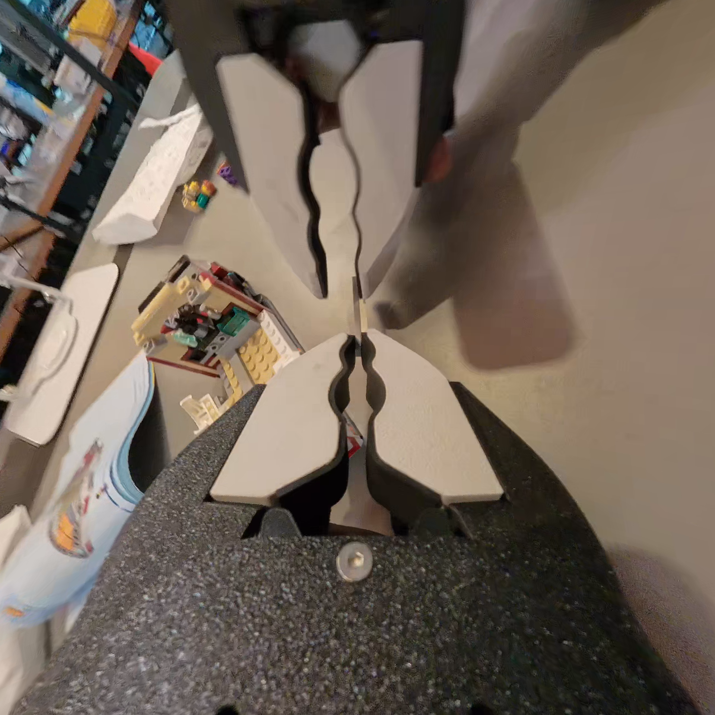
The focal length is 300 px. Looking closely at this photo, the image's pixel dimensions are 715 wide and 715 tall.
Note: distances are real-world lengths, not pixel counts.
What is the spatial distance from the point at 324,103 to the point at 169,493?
160 millimetres

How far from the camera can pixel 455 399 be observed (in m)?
0.09

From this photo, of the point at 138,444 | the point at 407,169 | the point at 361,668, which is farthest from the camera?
the point at 138,444

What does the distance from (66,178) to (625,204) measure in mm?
1954

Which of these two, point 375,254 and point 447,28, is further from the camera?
point 375,254

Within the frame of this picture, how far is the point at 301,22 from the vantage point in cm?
10.0

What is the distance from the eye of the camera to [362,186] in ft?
0.39

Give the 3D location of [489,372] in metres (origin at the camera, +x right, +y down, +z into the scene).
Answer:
(0.063, 0.007, 0.144)

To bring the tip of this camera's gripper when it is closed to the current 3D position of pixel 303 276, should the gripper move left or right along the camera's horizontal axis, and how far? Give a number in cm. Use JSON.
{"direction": "left", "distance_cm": 2.6}

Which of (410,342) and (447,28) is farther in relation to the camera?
(410,342)

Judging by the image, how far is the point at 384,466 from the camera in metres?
0.07

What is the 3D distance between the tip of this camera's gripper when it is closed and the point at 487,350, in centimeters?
6.5

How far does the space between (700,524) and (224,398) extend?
9.78 inches

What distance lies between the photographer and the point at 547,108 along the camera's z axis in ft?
0.55

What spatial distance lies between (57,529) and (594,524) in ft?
0.98

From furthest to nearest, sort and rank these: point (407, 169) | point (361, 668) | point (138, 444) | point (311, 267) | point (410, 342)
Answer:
point (138, 444)
point (410, 342)
point (311, 267)
point (407, 169)
point (361, 668)

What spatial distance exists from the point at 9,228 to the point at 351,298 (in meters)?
1.95

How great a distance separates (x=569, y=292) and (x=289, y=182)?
13.2cm

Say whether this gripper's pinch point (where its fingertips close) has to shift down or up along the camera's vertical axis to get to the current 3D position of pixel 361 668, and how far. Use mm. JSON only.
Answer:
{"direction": "down", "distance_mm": 50}

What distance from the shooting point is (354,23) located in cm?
9.4

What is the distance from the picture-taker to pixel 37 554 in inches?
7.72

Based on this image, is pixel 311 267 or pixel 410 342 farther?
pixel 410 342

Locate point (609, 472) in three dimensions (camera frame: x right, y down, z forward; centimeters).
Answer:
(9.6, 4.3, 11.4)

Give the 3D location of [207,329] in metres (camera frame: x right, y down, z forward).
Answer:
(-0.091, -0.017, 0.183)

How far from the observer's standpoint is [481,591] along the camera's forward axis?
4.6 cm

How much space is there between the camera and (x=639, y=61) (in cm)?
15.1

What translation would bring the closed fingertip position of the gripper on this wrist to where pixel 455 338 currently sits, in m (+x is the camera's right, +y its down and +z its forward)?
(0.052, 0.000, 0.012)
